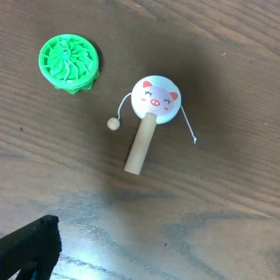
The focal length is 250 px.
> What's the depth to the green round toy at (69,63)?
8.9in.
> Quick check: fingertips to the pig-faced rattle drum at (155,101), along the approach axis, how far?
6.7in.
> Estimate the sideways and vertical offset of the green round toy at (69,63) from the gripper's line of sight.
Left 3.8in, up 1.4in.
> Does the pig-faced rattle drum at (155,101) lie on the left-hand or right-hand side of the gripper?
Left.
